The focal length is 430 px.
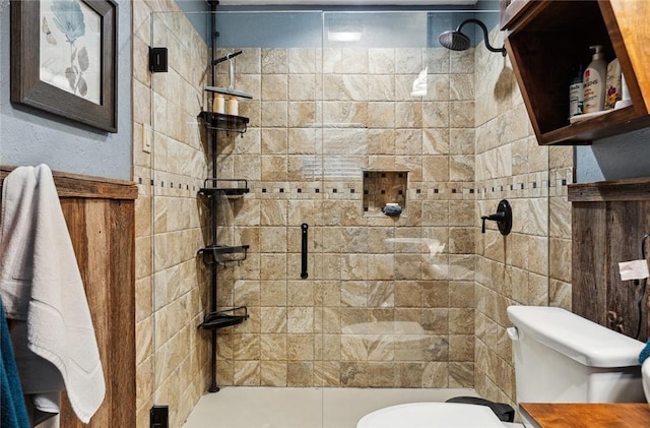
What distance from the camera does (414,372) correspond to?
7.85 ft

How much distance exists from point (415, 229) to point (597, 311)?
1.01 m

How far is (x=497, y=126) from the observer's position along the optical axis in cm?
225

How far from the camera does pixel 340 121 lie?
2391mm

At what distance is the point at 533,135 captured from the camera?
78.7 inches

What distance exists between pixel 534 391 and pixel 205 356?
175 centimetres

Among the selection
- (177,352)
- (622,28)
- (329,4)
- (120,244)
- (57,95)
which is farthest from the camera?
(329,4)

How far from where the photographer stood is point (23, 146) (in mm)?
1080

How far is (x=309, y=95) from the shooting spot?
241 centimetres

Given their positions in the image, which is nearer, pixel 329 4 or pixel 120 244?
pixel 120 244

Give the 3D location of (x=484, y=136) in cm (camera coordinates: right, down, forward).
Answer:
(86, -42, 232)

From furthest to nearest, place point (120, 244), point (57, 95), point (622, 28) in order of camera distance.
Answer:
point (120, 244), point (57, 95), point (622, 28)

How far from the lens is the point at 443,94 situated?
2.36m

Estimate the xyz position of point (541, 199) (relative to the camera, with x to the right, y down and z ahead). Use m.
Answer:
(0.97, -0.06, 1.92)

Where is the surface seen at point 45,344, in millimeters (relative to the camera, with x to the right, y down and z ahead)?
(-598, 278, 917)

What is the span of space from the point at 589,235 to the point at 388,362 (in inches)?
50.2

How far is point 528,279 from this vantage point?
6.61 ft

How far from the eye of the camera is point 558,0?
3.99 feet

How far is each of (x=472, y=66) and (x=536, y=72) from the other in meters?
0.95

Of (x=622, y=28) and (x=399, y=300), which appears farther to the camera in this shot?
(x=399, y=300)

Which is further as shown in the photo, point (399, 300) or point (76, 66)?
point (399, 300)

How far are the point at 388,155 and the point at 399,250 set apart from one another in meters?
0.54

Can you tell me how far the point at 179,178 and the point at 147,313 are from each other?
70 cm
